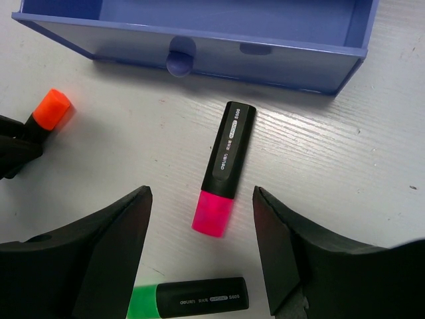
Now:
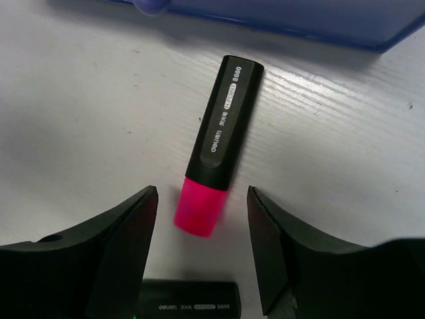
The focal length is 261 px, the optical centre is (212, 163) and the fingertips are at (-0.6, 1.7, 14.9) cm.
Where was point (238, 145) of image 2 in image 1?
[240, 164]
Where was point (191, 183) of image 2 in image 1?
[206, 194]
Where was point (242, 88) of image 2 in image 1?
[241, 123]
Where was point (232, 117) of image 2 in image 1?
[235, 143]
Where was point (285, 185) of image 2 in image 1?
[277, 193]
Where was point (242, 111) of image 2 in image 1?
[242, 139]
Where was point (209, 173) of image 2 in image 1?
[220, 186]
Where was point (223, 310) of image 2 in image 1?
[234, 299]
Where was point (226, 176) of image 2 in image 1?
[233, 187]
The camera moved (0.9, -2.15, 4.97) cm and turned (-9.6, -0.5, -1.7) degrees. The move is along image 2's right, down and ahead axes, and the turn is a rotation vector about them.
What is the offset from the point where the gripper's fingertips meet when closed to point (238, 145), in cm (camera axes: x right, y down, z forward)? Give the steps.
In image 1: (240, 164)
Lens distortion: small
Without the rotation = (240, 164) rotated by (9.6, 0.5, 1.7) degrees = (243, 121)
Parallax in y = 121 - 145 = -24 px
Pixels from centre = 121 - 163 = -42 px
Depth = (focal length × move down - pixels from centre × move ahead) / parallax = (261 × (-2.15) - (-42) × 4.97) / (-24) = (-561.15 - (-208.74)) / (-24) = -352.41 / (-24) = 14.7 cm
Right of the camera = (x - centre x) × depth / focal length = (238 - 212) × 14.7 / 261 = 1.5 cm
Down from the camera = (y - centre y) × depth / focal length = (145 - 163) × 14.7 / 261 = -1.0 cm
From the fingertips = (right, down, depth) - fingertips = (1.5, -1.0, 14.7) - (-0.6, 1.7, 14.9) = (2.1, -2.7, -0.2) cm
Between the fingers? no
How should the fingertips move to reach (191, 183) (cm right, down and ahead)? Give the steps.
In image 1: (206, 194)
Lens distortion: small
Without the rotation = (206, 194) rotated by (9.6, 0.5, 1.7) degrees = (208, 150)
Parallax in y = 150 - 183 = -33 px
Pixels from centre = 150 - 163 = -13 px
Depth = (focal length × move down - pixels from centre × move ahead) / parallax = (261 × (-2.15) - (-13) × 4.97) / (-33) = (-561.15 - (-64.61)) / (-33) = -496.54 / (-33) = 15.0 cm
Right of the camera = (x - centre x) × depth / focal length = (191 - 212) × 15.0 / 261 = -1.2 cm
Down from the camera = (y - centre y) × depth / focal length = (183 - 163) × 15.0 / 261 = 1.1 cm
From the fingertips = (right, down, depth) - fingertips = (-1.2, 1.1, 15.0) - (-0.6, 1.7, 14.9) = (-0.6, -0.6, 0.1) cm
Between the fingers? yes
